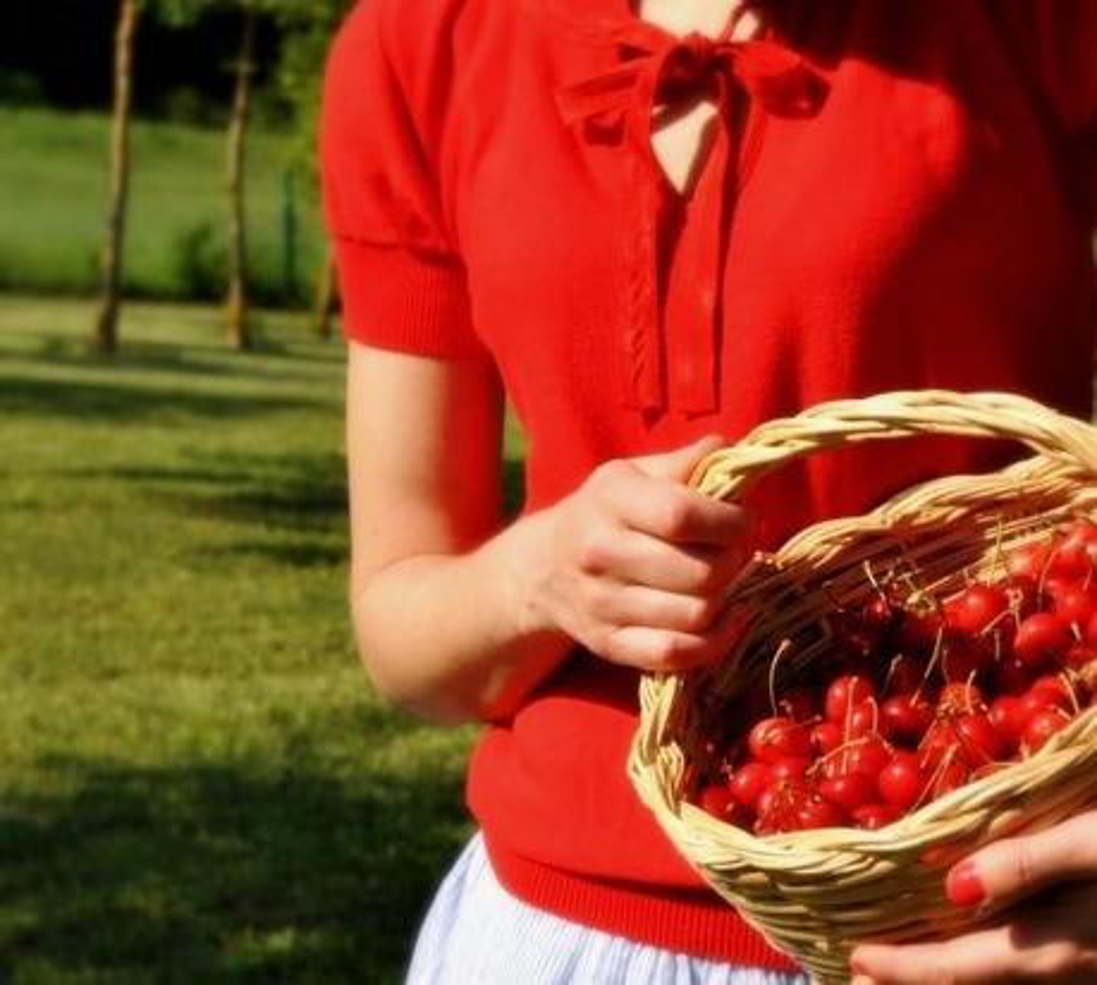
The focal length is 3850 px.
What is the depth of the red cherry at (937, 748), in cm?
148.5
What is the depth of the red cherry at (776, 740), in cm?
153.6
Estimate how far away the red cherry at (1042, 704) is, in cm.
149.7
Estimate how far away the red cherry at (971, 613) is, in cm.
156.7
